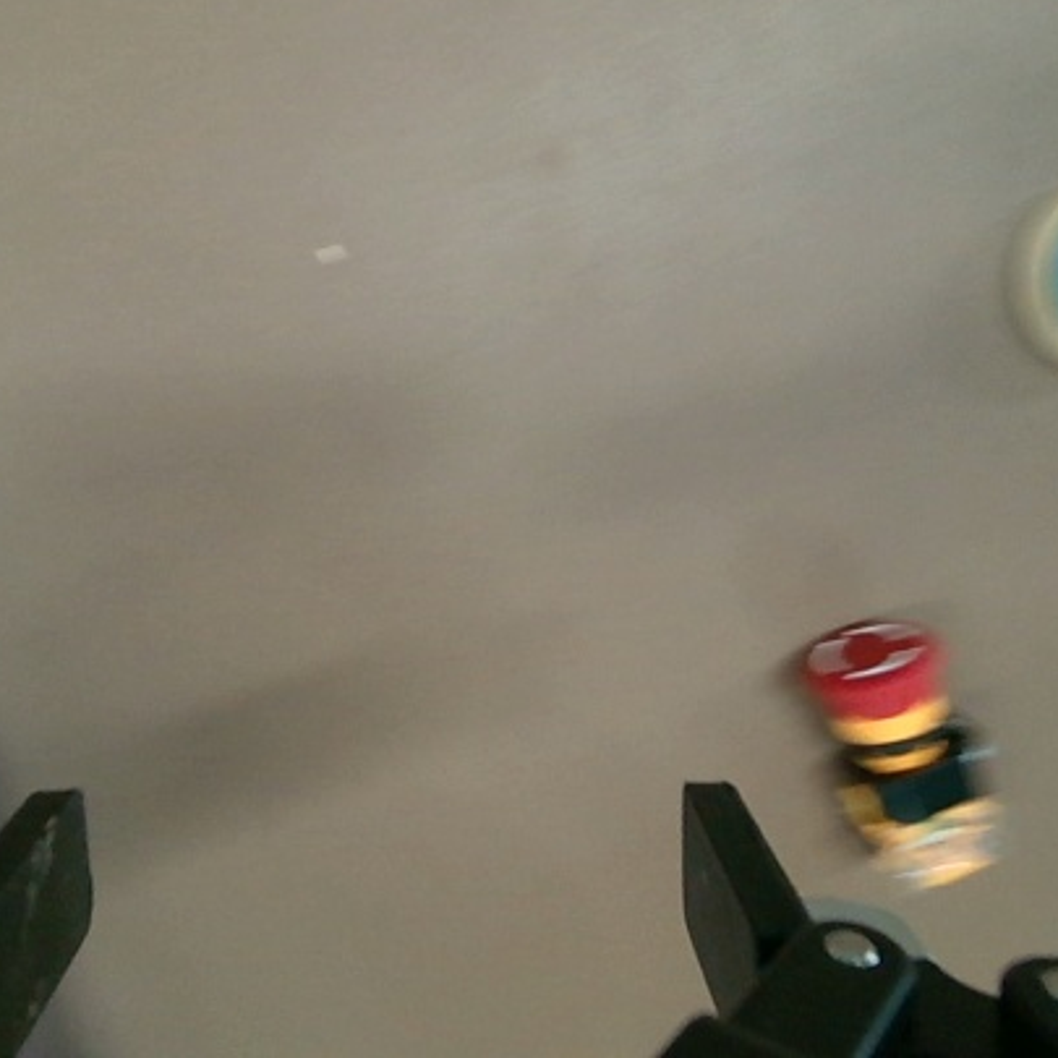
Width across the red-capped button located at (879, 667), please.
=> 0.040 m
How far does the red-capped button located at (879, 667) lie from the point of view of this shot?
=> 0.303 m
